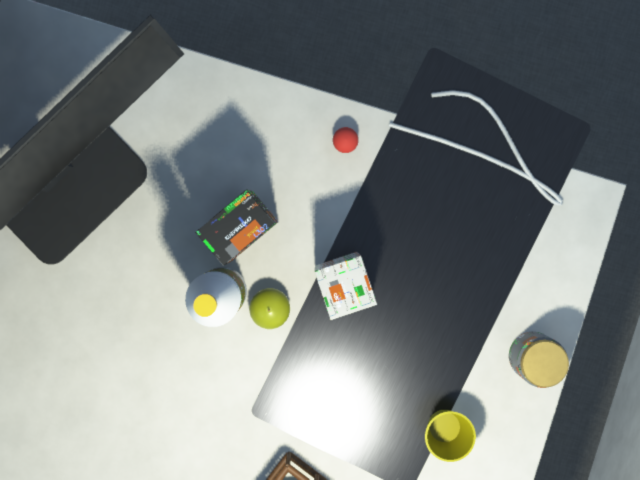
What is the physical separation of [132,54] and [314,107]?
450 millimetres

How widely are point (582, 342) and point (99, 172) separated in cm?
112.1

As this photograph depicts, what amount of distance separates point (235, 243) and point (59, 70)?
426 millimetres

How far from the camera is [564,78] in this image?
8.443ft

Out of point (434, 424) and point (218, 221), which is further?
point (434, 424)

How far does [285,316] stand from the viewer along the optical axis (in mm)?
1922

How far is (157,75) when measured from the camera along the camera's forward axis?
1812 millimetres

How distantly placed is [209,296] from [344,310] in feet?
0.719

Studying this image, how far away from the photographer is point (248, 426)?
1971 mm

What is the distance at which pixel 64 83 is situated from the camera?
1960 mm

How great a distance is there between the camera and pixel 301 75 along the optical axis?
257.3 cm

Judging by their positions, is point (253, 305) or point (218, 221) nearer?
point (218, 221)

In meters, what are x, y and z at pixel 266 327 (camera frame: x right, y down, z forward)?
(-0.081, 0.132, 1.925)

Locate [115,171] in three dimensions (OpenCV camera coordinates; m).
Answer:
(-0.314, -0.105, 1.953)

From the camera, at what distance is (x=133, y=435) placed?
197.2 cm

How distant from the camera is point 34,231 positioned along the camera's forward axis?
1955mm

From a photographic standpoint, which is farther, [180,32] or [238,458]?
[180,32]
